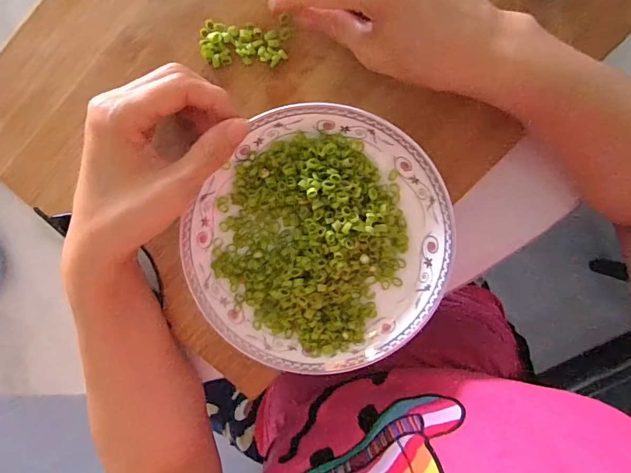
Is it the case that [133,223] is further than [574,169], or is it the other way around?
[574,169]

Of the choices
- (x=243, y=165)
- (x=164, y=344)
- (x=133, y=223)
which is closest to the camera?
(x=133, y=223)

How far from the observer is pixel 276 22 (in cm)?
27.3

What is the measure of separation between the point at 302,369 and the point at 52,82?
0.845ft

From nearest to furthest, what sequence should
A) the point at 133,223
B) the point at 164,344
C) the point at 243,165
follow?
the point at 133,223
the point at 243,165
the point at 164,344

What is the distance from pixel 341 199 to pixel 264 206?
5.3 cm

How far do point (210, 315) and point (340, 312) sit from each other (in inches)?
3.48

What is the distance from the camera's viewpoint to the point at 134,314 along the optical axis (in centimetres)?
27.2

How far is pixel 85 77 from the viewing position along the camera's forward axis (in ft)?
0.920

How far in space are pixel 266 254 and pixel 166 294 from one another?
0.083 meters

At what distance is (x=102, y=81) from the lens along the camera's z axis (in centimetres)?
28.2

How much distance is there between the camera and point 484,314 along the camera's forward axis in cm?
48.7

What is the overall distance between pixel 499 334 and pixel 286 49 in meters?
0.376

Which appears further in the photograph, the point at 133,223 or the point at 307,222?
the point at 307,222

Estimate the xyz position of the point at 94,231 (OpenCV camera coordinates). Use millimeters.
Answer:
(-120, -3, 226)

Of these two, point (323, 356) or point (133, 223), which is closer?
point (133, 223)

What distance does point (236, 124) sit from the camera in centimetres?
23.9

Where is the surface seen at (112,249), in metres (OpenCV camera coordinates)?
(-0.114, 0.008, 0.234)

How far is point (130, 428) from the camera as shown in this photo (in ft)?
0.953

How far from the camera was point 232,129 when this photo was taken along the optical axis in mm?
237

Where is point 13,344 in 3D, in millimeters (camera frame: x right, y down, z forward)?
(-251, 90, 345)

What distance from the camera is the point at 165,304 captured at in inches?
12.02

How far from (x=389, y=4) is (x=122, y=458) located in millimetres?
337
